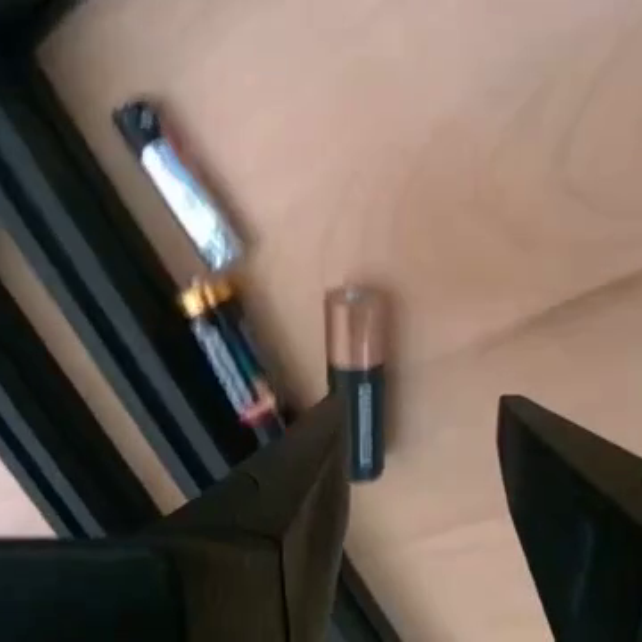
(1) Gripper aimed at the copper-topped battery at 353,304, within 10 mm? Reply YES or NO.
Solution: NO
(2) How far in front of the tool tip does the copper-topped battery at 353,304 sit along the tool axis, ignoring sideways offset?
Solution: 28 mm
